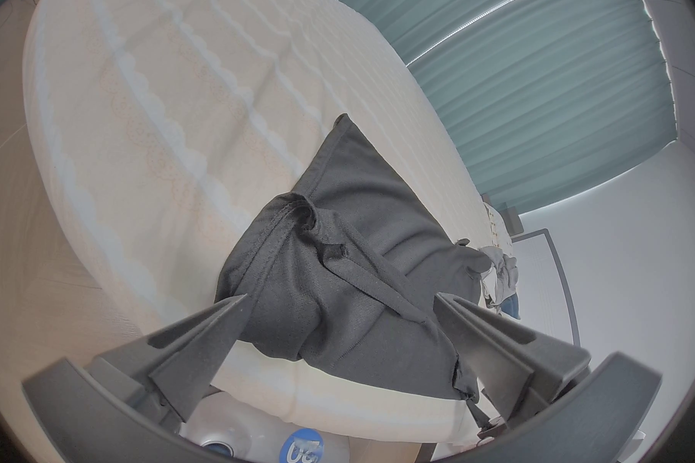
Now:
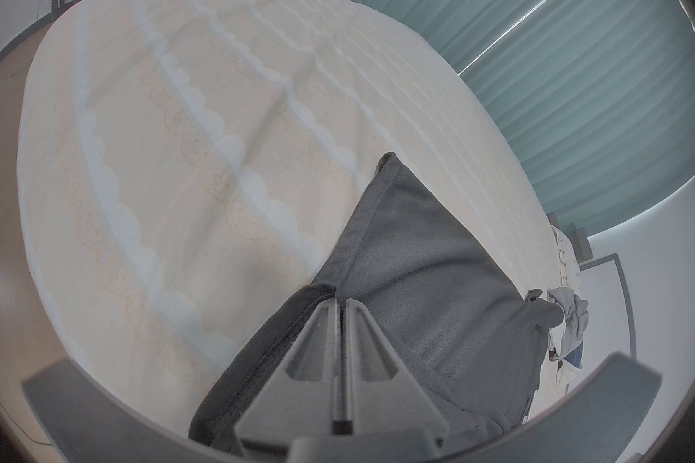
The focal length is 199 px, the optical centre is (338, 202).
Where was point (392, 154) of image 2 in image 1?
[345, 114]
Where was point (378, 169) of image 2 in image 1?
[335, 124]
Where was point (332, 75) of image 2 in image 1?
[303, 56]
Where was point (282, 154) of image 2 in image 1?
[274, 105]
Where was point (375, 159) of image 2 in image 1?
[333, 118]
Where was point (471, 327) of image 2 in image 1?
[407, 241]
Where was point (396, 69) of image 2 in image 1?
[351, 55]
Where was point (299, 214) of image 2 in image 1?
[287, 142]
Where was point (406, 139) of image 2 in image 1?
[355, 108]
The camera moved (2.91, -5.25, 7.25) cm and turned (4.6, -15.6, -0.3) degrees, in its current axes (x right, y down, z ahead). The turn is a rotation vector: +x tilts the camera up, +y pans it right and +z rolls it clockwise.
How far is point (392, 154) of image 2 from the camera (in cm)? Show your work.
Match in image 1: (345, 114)
Lens distortion: small
With the camera's turn undone = (345, 114) rotated by (-4.6, 15.6, 0.3) degrees = (400, 129)
Disparity in y = 129 − 154 = -25 px
Pixels from centre = 129 − 202 = -73 px
Depth = (focal length × move down − pixels from centre × move ahead) ÷ disparity = (199 × (-5.25) − (-73) × 7.25) ÷ (-25) = (-1044.75 − (-529.25)) ÷ (-25) = -515.5 ÷ (-25) = 20.6 cm
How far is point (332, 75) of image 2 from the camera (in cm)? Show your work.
Match in image 1: (303, 56)
Lens distortion: too large to triangulate
Depth by eye ≈ 21.7 cm
